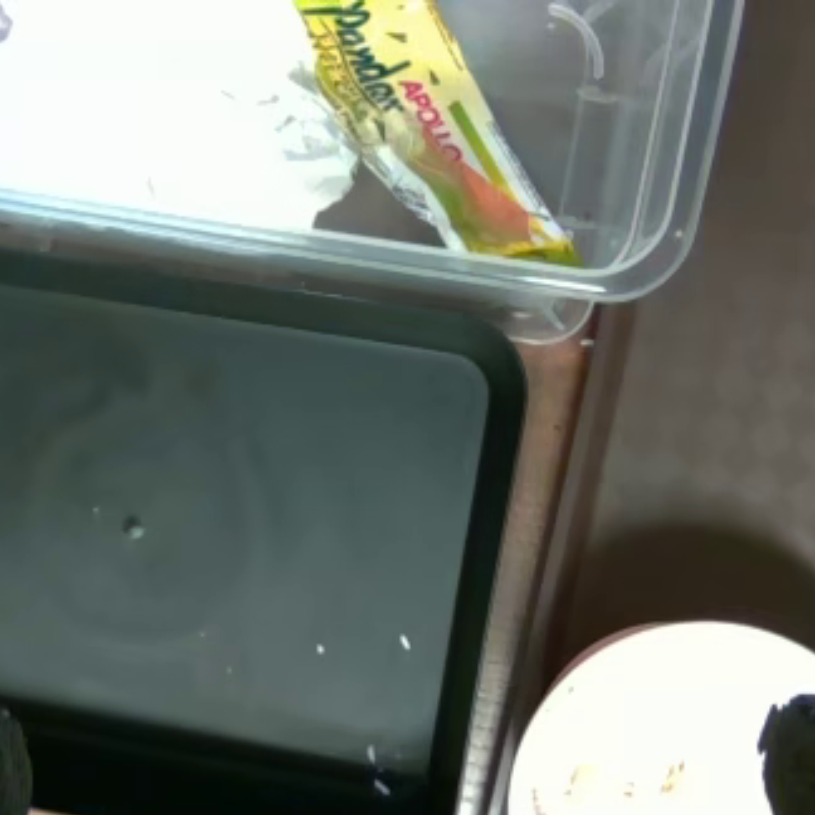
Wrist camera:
> how much do we shift the wrist sideways to center the fingers on the black tray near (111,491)
(in millimetres)
Left: 104 millimeters
> Along the approach axis only, how far from the fingertips to the black tray (millimetres)?
Roughly 201 millimeters
